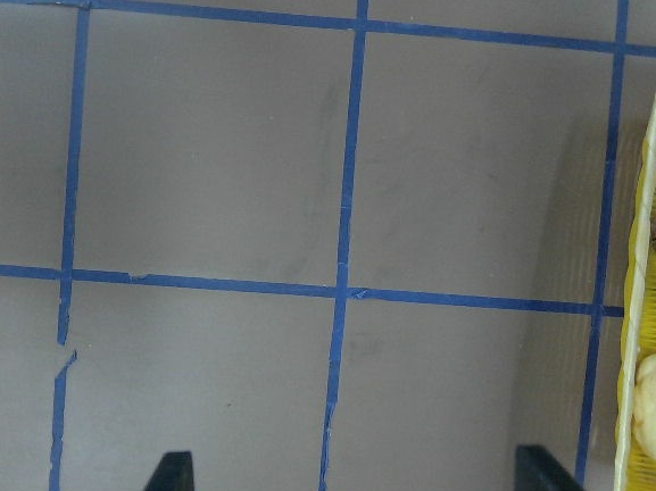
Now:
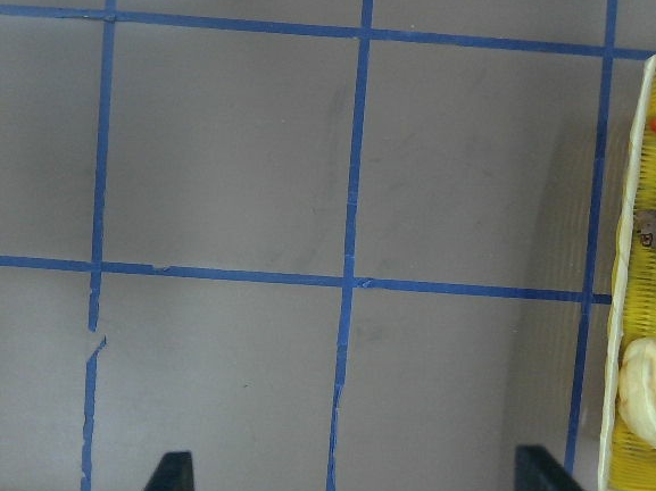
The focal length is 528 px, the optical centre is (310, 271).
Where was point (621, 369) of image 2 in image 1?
[636, 388]
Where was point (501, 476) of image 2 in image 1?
out of view
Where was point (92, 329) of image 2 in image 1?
[61, 342]
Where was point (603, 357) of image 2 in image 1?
[615, 374]
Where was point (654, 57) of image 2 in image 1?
out of view
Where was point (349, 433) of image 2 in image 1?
[342, 456]
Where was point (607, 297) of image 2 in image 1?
[619, 309]
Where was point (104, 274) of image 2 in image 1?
[74, 282]
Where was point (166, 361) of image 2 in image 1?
[143, 378]
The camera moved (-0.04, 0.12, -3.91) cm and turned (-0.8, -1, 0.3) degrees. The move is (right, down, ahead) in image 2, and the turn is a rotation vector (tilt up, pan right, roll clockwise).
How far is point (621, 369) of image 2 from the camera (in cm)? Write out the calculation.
Same point in image 1: (636, 388)
Lens distortion: small
Corrected for the turn = (636, 388) rotated by (0.8, 1, -0.3) degrees = (648, 380)
Disparity in x = 648 - 621 = 27 px
Pixels from centre = 648 - 310 = 338 px
Depth = (focal length × move right - pixels from centre × move ahead) / disparity = (528 × (-0.04) - 338 × (-3.91)) / 27 = (-21.12 - (-1321.58)) / 27 = 1300.46 / 27 = 48.2 cm
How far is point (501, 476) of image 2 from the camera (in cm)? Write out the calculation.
Same point in image 1: out of view, so can't triangulate
Estimated depth ≈ 52.6 cm
